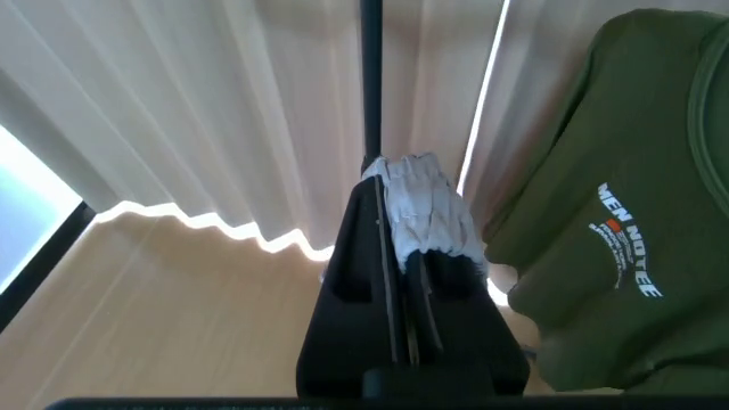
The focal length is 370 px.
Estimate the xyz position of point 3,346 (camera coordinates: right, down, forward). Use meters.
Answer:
(-1.240, 0.487, 1.251)

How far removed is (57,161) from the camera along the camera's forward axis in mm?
1254

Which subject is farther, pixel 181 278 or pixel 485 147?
pixel 181 278

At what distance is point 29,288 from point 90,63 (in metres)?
1.003

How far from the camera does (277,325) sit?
121.6 centimetres

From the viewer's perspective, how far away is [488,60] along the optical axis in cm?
52.8

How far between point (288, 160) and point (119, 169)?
73.4 cm

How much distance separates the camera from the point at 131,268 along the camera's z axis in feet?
4.541

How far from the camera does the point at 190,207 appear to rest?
1305mm

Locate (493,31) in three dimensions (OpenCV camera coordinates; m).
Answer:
(0.175, -0.234, 0.487)

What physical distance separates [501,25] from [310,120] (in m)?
0.398

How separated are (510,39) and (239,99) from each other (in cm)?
52.6

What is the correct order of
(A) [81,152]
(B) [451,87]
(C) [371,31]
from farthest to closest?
(A) [81,152] → (B) [451,87] → (C) [371,31]

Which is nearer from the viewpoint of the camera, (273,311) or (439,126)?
(439,126)

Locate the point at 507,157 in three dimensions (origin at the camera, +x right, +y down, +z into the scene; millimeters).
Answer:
(263, -88, 665)

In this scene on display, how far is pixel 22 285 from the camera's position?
1.289 meters

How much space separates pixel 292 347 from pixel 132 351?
54.9 centimetres

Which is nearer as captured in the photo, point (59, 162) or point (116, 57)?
point (116, 57)

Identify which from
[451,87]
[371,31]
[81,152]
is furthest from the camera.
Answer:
[81,152]

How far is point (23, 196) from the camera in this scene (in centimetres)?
127.3

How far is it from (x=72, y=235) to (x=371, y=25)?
1.657 metres

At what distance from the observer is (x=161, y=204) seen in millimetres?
1374

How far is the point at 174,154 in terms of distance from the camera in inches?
40.17
